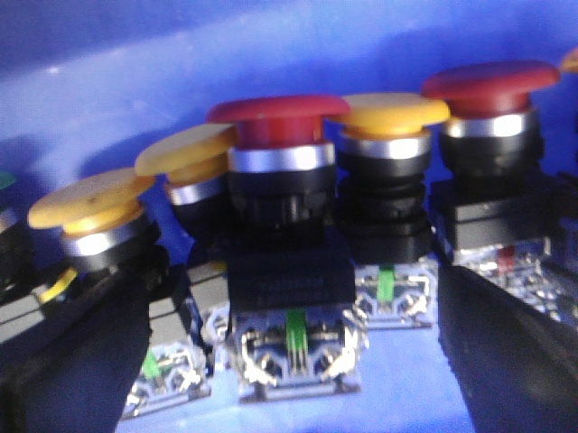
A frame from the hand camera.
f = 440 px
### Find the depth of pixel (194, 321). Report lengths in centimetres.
14.7 cm.

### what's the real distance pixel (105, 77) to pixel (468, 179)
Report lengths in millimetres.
123 mm.

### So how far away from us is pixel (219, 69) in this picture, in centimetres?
15.0 cm.

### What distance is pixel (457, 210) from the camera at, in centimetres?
13.4 cm.

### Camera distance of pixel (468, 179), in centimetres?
13.8 cm.

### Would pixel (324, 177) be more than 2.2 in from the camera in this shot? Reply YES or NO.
YES.

